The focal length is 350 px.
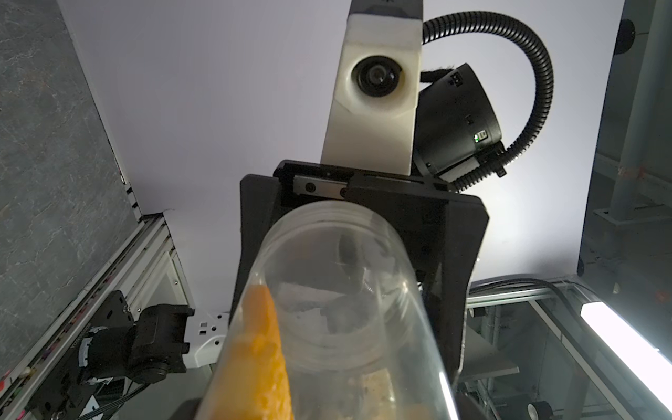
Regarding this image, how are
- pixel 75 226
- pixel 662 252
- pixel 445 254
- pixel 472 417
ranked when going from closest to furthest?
1. pixel 472 417
2. pixel 445 254
3. pixel 75 226
4. pixel 662 252

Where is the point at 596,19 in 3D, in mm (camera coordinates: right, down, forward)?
(450, -310, 651)

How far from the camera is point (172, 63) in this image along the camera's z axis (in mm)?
603

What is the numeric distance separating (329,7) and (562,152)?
1.722 ft

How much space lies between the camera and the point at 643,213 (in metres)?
2.079

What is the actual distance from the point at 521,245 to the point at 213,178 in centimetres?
67.9

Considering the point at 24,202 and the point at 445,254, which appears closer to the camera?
the point at 445,254

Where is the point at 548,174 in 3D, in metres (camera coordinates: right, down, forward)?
(0.430, -0.067, 0.751)

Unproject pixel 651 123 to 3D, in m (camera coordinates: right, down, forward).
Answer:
(1.557, -0.401, 1.861)

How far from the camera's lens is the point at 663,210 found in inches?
82.14

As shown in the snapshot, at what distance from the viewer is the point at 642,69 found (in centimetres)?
181.5

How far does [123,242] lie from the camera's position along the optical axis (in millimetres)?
584

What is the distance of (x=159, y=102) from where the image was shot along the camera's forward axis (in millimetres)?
626

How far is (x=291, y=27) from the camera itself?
0.606m

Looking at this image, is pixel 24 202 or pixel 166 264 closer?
pixel 24 202

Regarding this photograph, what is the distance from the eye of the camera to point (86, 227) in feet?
1.617

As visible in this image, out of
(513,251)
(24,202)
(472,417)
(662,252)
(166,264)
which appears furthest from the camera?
(662,252)

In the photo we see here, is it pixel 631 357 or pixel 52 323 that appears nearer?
pixel 52 323

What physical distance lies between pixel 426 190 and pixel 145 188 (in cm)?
68.0

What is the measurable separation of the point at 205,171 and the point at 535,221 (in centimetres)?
70.2

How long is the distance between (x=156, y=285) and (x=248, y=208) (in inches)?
24.62

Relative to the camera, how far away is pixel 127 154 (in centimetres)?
65.7

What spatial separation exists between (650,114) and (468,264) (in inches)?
90.81
